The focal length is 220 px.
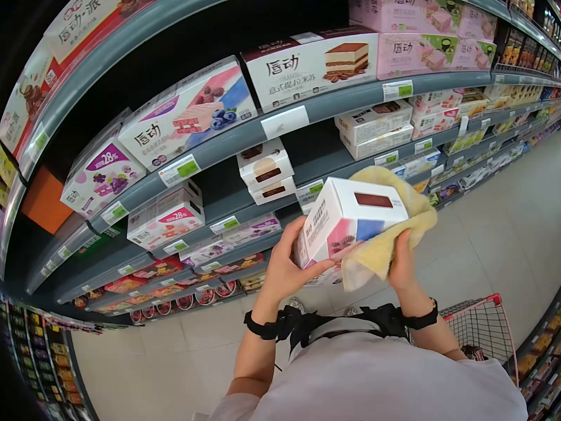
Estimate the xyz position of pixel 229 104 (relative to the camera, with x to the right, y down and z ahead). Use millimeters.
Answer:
(-84, -166, 306)

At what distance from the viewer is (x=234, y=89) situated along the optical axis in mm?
289

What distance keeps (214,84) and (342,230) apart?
0.271 metres

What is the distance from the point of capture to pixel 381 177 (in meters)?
0.290

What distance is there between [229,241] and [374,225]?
1.894 ft

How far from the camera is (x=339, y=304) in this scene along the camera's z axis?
3.780 ft

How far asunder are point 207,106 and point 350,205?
0.256 m

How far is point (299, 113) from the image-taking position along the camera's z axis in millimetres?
345

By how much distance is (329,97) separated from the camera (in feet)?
1.128

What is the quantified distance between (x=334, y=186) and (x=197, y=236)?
468 mm

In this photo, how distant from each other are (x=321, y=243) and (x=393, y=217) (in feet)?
0.312

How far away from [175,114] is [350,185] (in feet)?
0.900

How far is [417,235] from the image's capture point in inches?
9.34

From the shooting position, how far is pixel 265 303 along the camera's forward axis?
0.316m

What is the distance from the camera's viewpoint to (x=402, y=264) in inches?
9.81

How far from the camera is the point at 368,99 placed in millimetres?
355

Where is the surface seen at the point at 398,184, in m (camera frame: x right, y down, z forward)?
(0.167, -0.038, 0.273)

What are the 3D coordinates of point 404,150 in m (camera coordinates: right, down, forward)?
(0.360, -0.178, 0.542)

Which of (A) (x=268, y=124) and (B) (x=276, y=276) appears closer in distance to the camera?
(B) (x=276, y=276)
